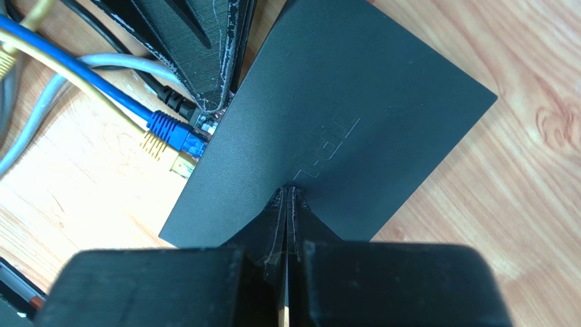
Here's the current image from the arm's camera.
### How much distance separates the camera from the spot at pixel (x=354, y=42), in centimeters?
12.8 cm

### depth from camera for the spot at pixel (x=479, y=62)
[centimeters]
14.7 cm

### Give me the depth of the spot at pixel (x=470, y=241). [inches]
6.9 in

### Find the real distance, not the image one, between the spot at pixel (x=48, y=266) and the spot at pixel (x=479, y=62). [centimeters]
34.1 cm

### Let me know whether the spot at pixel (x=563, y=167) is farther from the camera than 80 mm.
yes

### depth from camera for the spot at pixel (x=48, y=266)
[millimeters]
242 mm

